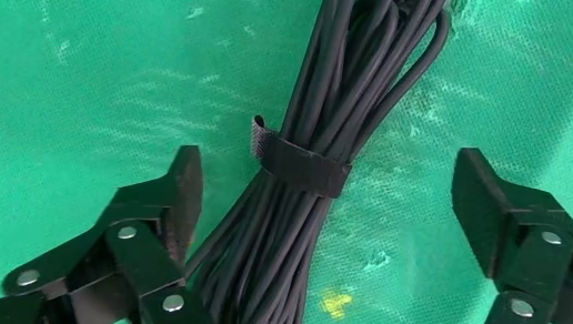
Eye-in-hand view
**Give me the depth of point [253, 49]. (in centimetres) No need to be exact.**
16 centimetres from the camera.

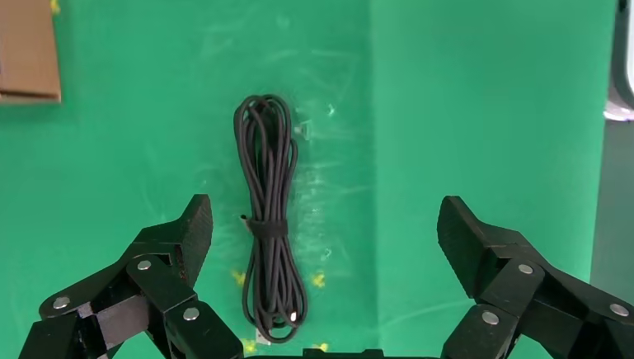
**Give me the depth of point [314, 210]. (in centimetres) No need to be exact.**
28 centimetres from the camera.

